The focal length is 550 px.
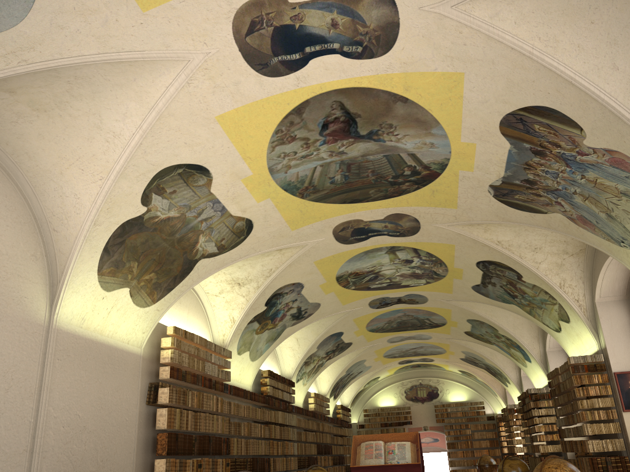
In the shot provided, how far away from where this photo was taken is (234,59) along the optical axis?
27.6ft

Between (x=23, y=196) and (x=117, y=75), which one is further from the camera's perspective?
(x=23, y=196)

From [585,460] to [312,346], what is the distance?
39.8ft

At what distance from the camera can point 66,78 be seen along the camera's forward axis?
7.84 meters

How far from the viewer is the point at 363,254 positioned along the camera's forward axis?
55.9 feet

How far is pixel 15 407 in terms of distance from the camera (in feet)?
28.9

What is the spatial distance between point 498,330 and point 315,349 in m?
7.97

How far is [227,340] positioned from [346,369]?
15.7 m

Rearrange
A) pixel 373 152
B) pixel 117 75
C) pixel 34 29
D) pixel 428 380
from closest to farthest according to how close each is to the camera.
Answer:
pixel 34 29, pixel 117 75, pixel 373 152, pixel 428 380

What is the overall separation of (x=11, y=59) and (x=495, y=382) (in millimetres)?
35709

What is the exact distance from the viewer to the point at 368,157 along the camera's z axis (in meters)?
11.6

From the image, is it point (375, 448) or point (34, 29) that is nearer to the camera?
point (34, 29)

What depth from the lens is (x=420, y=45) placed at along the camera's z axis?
8.29 meters

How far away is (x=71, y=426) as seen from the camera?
9.96 m

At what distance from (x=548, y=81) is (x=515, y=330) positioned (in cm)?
1596

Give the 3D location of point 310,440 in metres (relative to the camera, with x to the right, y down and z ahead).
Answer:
(-0.22, 9.04, 25.46)

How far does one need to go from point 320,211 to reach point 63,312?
6364mm

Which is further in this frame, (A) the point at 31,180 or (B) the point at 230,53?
(A) the point at 31,180

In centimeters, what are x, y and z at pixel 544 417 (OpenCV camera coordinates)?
(898, 669, 2137)

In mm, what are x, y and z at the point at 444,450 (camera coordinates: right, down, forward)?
(9611, 15149, 40484)

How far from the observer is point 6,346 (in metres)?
8.78

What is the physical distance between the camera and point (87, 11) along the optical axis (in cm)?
691

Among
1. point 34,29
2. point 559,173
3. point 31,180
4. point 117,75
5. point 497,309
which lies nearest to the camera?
point 34,29
